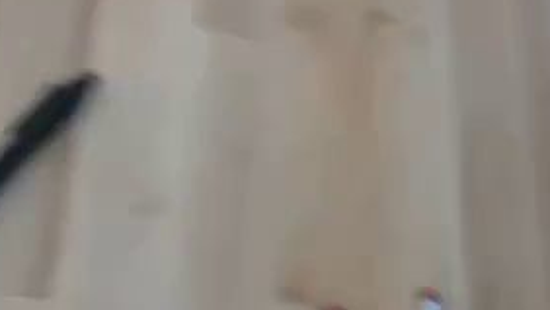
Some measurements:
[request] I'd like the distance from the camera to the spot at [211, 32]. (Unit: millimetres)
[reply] 295 millimetres
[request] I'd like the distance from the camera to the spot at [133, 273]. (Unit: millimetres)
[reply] 234 millimetres
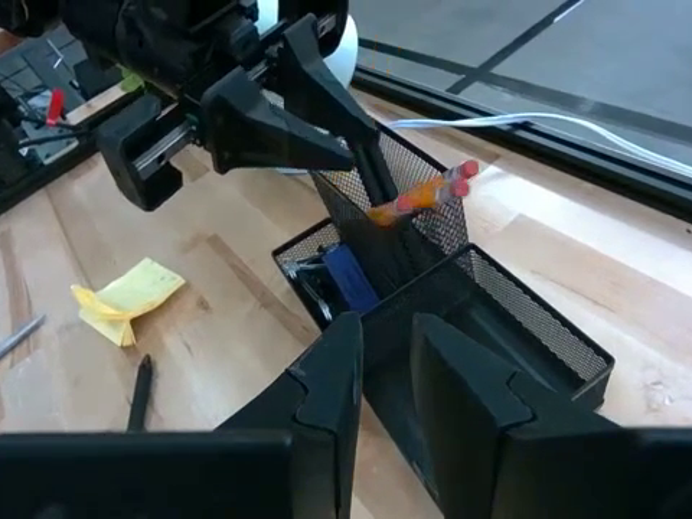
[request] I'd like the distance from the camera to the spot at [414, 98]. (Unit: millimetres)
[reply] 463 millimetres
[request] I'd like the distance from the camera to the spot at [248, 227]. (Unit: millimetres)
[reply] 432 millimetres
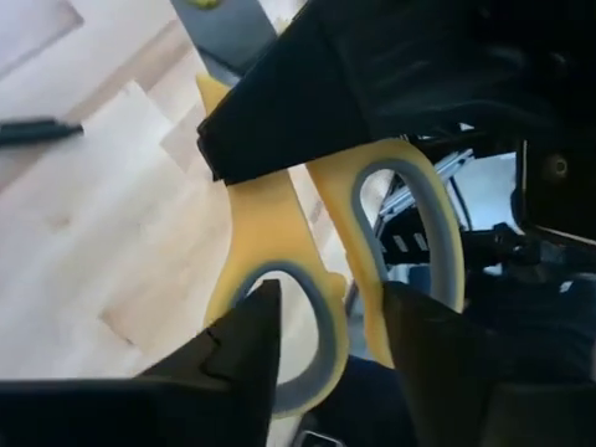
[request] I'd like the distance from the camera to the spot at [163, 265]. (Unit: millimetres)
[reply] 292 millimetres
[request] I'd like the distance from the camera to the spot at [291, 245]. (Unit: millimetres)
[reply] 99 millimetres
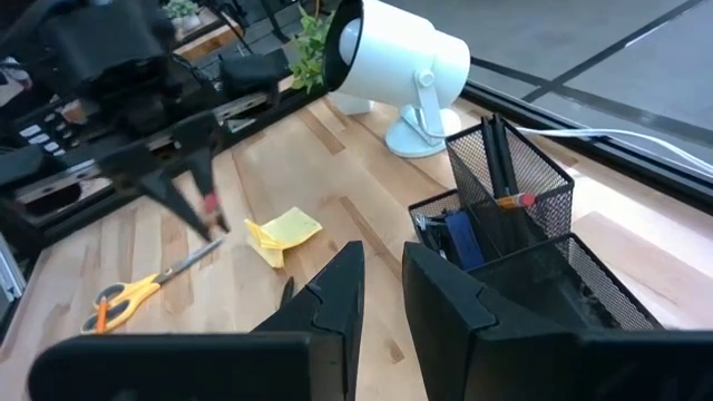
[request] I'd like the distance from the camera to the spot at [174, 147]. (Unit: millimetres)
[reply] 250 millimetres
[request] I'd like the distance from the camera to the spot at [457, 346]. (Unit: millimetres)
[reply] 68 millimetres
